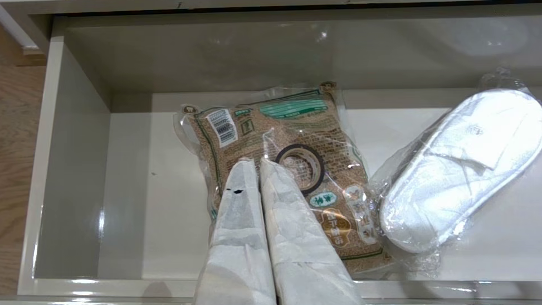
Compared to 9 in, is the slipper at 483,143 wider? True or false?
false

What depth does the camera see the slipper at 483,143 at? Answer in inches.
about 17.8 in

